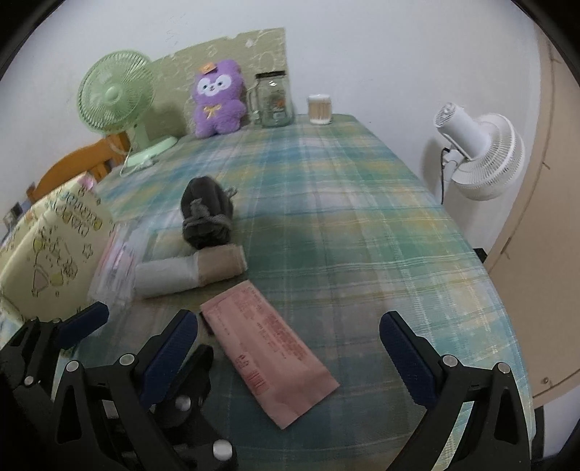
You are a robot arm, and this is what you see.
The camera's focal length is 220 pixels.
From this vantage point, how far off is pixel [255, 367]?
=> Looks like 4.2 in.
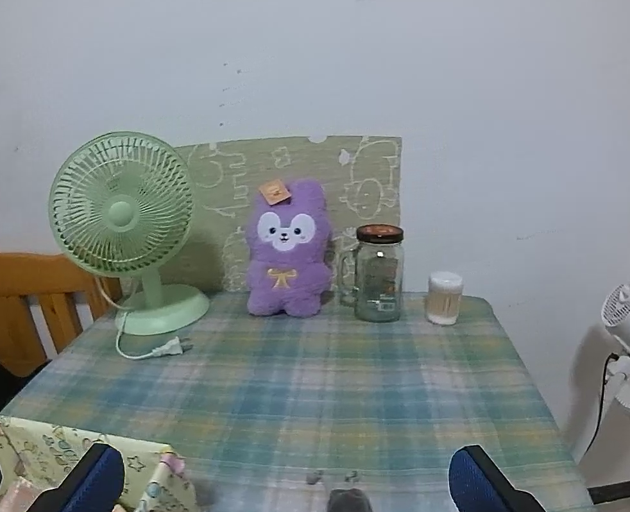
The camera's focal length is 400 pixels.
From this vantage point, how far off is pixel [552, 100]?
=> Looks like 23.0 in.
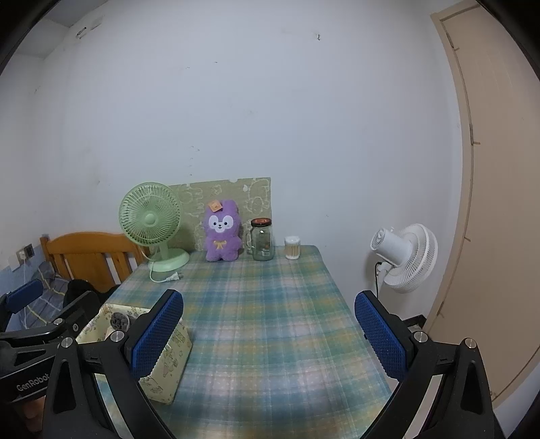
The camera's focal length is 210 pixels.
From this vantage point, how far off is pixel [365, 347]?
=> Looks like 13.6 in.
